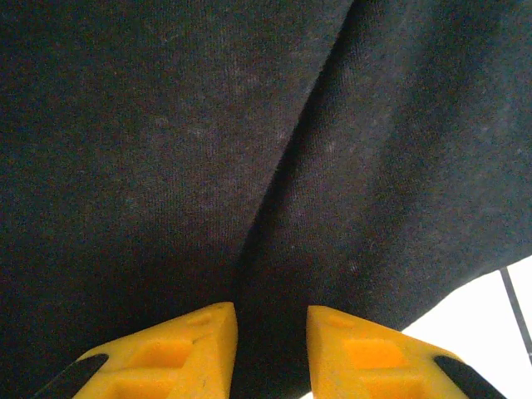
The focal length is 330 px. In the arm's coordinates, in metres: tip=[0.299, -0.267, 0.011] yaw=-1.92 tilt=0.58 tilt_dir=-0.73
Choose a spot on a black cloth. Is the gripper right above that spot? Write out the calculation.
Black cloth: pixel (276, 158)
Going straight down, the gripper lands at: (269, 321)
Error right in the image ≈ 0.000 m
Error up in the image ≈ 0.045 m
Image right, in the arm's axes = (cos(yaw), sin(yaw)) = (cos(-1.92), sin(-1.92)) = (-0.342, -0.940)
Image up, in the arm's axes = (-sin(yaw), cos(yaw)) = (0.940, -0.342)
Move = error right × image right + error up × image up = 0.000 × (-0.342, -0.940) + 0.045 × (0.940, -0.342) = (0.042, -0.015) m
Target = tip + move = (0.299, -0.267) + (0.042, -0.015) = (0.341, -0.282) m
Distance to move = √(0.042² + (-0.015)²) = 0.045 m
Lined up (within 0.02 m)? 0.045 ≥ 0.02, so no
